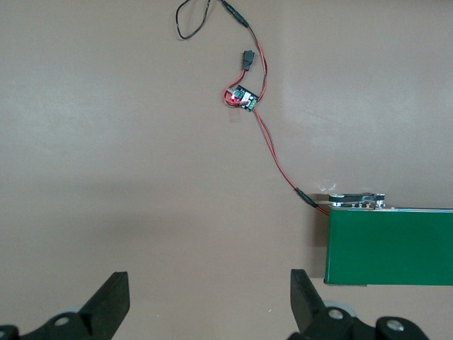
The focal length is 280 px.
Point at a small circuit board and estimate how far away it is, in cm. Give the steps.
Position in the image: (241, 95)
Opposite edges: (233, 91), (254, 104)
Size in pixels = sqrt((254 - 233)^2 + (104 - 91)^2) = 25 px
Physical size ≈ 5.0 cm
Distance from the camera = focal length * physical size / size in pixels = 280 * 5.0 / 25 = 56.0 cm
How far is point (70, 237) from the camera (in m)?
0.588
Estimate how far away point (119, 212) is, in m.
0.584
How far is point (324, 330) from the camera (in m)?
0.096
